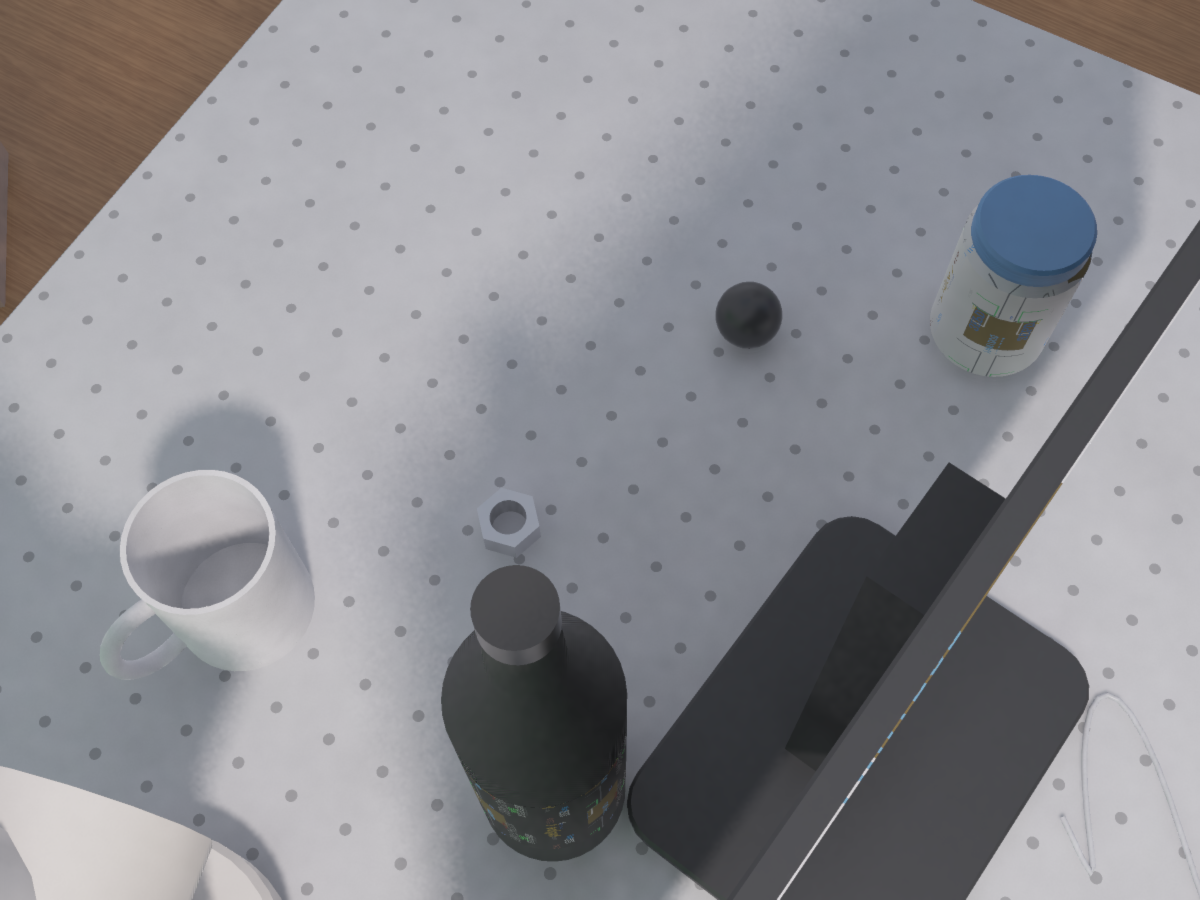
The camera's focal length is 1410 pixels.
(1) Work out whether the bottle near (538, 718) or the mug near (205, 565) is the more distant one.
Solution: mug
(2) Given 40 cm, is the ball near (748, 315) nearer the camera than that? True or false?
Solution: false
(3) What's the range from the camera to pixel (1093, 277) in cm? Digits only.
Solution: 86.9
(4) Camera-to-nut near (504, 505) range in cm? Digits only.
Solution: 80.0
